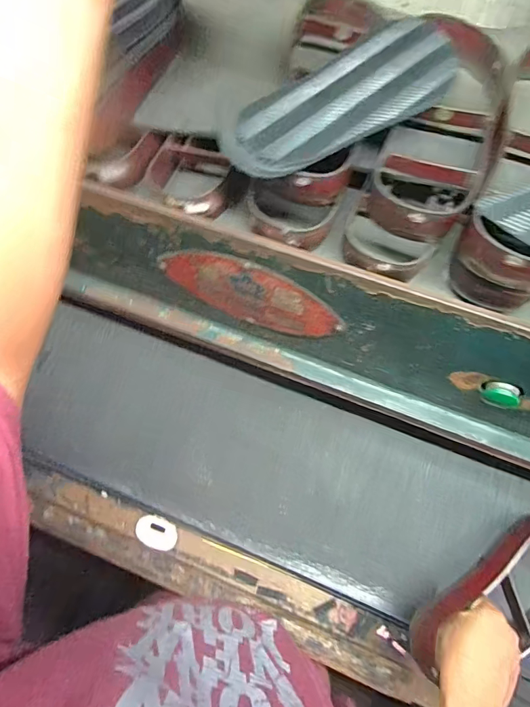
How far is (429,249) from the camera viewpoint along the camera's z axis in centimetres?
39.1

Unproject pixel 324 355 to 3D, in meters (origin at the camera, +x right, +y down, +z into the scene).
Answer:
(0.084, 0.002, 0.577)

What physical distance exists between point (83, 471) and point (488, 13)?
1.582 metres

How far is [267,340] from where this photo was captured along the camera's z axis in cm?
58.9

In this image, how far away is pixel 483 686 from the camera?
1.315 feet

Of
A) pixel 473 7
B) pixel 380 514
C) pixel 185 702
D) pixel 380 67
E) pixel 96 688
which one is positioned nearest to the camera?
pixel 96 688

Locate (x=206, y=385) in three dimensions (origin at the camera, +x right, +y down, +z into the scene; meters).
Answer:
(-0.095, 0.052, 0.665)

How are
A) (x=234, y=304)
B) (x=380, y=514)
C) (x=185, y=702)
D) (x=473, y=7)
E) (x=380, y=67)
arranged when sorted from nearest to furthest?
(x=185, y=702) < (x=380, y=67) < (x=234, y=304) < (x=380, y=514) < (x=473, y=7)

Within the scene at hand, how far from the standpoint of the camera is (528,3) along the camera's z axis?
3.744 ft

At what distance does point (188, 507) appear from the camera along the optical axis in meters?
0.598

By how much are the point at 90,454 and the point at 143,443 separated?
0.248 feet

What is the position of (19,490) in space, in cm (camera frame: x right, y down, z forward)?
(-17.0, 9.5, 28.4)

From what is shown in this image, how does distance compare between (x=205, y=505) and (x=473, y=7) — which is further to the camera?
(x=473, y=7)

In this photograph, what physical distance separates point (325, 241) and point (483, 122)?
0.624ft

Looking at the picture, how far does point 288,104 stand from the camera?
37.0 centimetres

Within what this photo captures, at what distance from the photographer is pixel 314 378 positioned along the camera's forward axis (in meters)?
0.591

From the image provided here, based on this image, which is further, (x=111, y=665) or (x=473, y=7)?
(x=473, y=7)

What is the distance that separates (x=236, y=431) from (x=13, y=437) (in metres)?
0.399

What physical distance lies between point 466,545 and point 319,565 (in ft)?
0.685

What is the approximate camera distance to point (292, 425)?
25.68 inches

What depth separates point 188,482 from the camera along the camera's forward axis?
2.007ft

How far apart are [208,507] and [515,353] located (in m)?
0.445

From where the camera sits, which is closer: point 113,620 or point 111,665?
point 111,665
